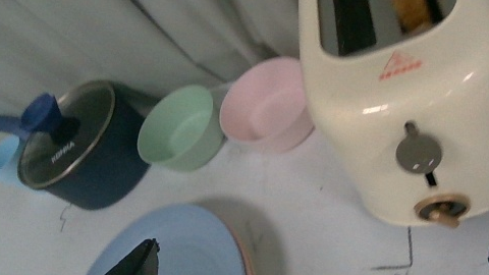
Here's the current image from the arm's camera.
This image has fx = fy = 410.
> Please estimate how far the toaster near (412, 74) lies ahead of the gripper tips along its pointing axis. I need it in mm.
Approx. 141mm
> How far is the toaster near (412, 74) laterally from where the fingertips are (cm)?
Right: 6.8cm
